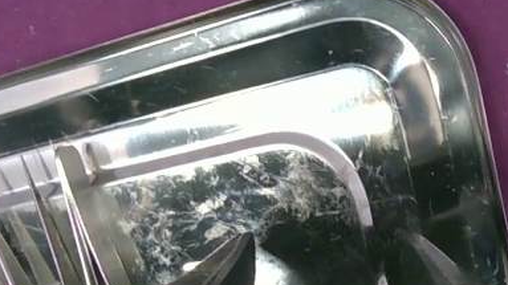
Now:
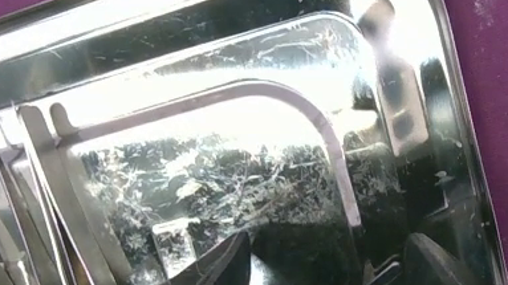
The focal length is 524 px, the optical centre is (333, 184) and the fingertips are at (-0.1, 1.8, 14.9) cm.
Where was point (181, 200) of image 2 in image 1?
[209, 241]
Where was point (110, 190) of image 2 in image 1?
[142, 228]
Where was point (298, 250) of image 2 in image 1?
out of view
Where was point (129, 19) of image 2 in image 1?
[162, 65]
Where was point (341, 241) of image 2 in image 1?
out of view
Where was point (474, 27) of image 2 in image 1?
[505, 88]
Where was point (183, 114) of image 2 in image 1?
[212, 159]
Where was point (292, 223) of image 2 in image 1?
[317, 268]
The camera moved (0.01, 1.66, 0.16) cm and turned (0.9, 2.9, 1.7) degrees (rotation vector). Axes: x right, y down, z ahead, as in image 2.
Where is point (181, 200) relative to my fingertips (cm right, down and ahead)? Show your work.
Match in image 1: (209, 241)
Lens distortion: small
With the camera's turn undone = (209, 241) rotated by (-0.9, -2.9, -1.7) degrees = (182, 254)
Parallax in y = 254 - 200 = 54 px
Pixels from centre = 254 - 184 = 70 px
Depth = (focal length * move down - pixels from centre * move ahead) / parallax = (524 * 1.66 - 70 * 0.16) / 54 = (869.84 - 11.2) / 54 = 858.64 / 54 = 15.9 cm
Right of the camera = (x - centre x) * depth / focal length = (181 - 333) * 15.9 / 524 = -4.6 cm
Down from the camera = (y - centre y) * depth / focal length = (200 - 184) * 15.9 / 524 = 0.5 cm
Offset = (right, down, depth) - fingertips = (-4.6, 0.5, 15.9) - (-0.1, 1.8, 14.9) = (-4.5, -1.3, 1.0) cm
Between the fingers? no
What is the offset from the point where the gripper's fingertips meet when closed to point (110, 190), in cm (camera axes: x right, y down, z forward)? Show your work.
Match in image 1: (142, 228)
Lens distortion: small
With the camera's turn undone = (142, 228) rotated by (-0.9, -2.9, -1.7) degrees = (113, 243)
Parallax in y = 243 - 190 = 53 px
Pixels from centre = 243 - 184 = 59 px
Depth = (focal length * move down - pixels from centre * move ahead) / parallax = (524 * 1.66 - 59 * 0.16) / 53 = (869.84 - 9.44) / 53 = 860.4 / 53 = 16.2 cm
Right of the camera = (x - centre x) * depth / focal length = (110 - 333) * 16.2 / 524 = -6.9 cm
Down from the camera = (y - centre y) * depth / focal length = (190 - 184) * 16.2 / 524 = 0.2 cm
Offset = (right, down, depth) - fingertips = (-6.9, 0.2, 16.2) - (-0.1, 1.8, 14.9) = (-6.8, -1.6, 1.3) cm
Between the fingers? no
